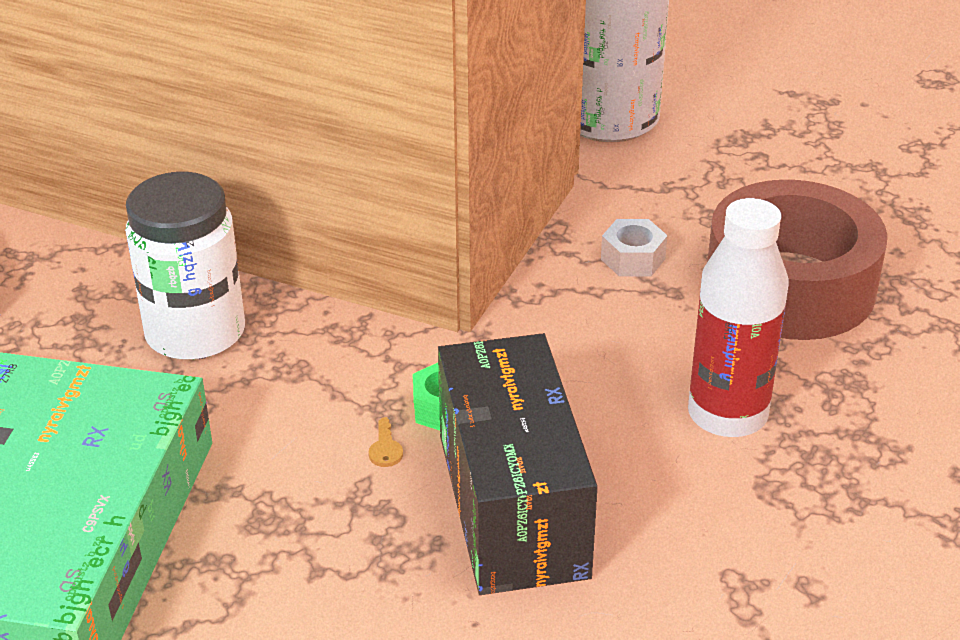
Okay, how far behind the box at (516, 464) does the point at (246, 253) sit? (Unit: centimetres)
Around 23.8 centimetres, I think.
How far does the camera sit from the key at (385, 447)? (Unit: centimetres)
Somewhere near 93.2 centimetres.
Any idea how far the key at (385, 447) is from the box at (516, 464)? (Unit: centimetres)
Around 13.4 centimetres.
How far back from the point at (70, 384) is the nut at (633, 247) along the optical axis? (Unit: centimetres)
The gap is 15.6 centimetres.
How far does the camera sit from the bottle at (739, 323)? (Unit: centimetres)
Somewhere near 88.8 centimetres.
How far does the camera sit from the point at (46, 343)? (Unit: centimetres)
101.3 centimetres, roughly.
